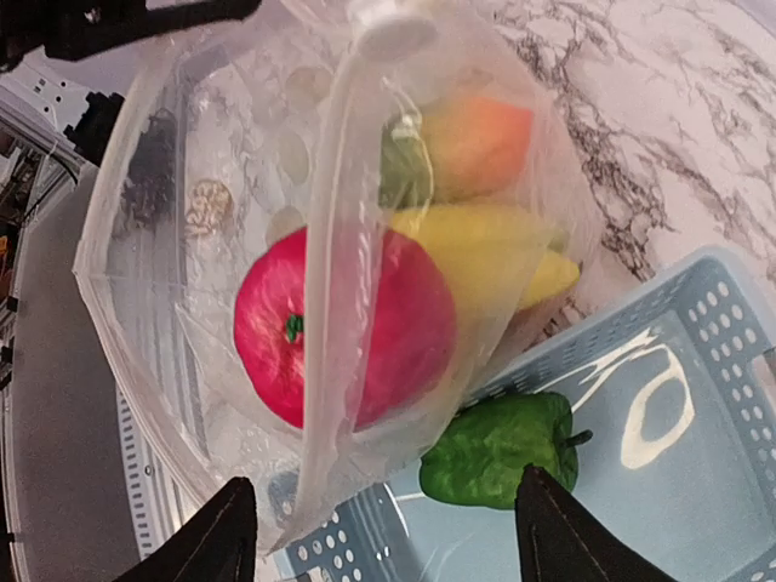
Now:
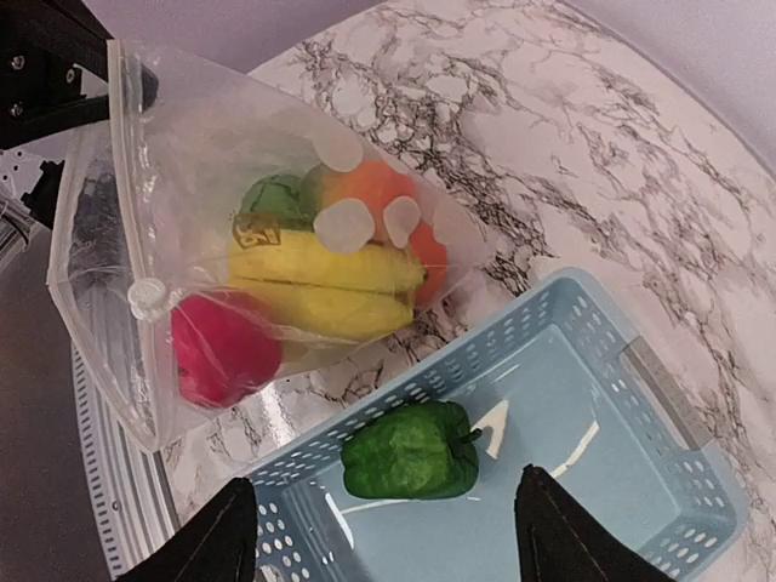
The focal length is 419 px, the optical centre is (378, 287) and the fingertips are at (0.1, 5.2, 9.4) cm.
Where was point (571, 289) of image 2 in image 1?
[714, 272]
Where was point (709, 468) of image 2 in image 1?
out of view
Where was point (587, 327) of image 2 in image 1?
[719, 320]
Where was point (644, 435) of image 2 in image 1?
[755, 451]
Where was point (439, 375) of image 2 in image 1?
[551, 362]
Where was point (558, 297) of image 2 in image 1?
[692, 281]
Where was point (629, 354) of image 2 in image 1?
[769, 359]
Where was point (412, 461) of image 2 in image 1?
[511, 467]
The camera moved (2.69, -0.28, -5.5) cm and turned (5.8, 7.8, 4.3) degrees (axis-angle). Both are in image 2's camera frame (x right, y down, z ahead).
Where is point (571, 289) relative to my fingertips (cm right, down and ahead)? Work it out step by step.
In image 1: (714, 272)
Lens distortion: too large to triangulate
Depth: about 24.8 cm
Right of the camera: about 12.4 cm
Down from the camera: about 0.1 cm
From the fingertips = (right, down, depth) - fingertips = (12.4, 0.1, 24.8) - (0.1, 5.2, 9.4) = (12.3, -5.1, 15.4) cm
Would the fingertips close on that exact spot? no
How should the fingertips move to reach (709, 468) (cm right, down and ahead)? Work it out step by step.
In image 1: out of view, so can't triangulate
Depth: about 17.5 cm
Right of the camera: about 19.4 cm
Down from the camera: about 10.6 cm
From the fingertips = (right, down, depth) - fingertips = (19.4, 10.6, 17.5) - (0.1, 5.2, 9.4) = (19.3, 5.4, 8.1) cm
Would the fingertips close on that exact spot? no
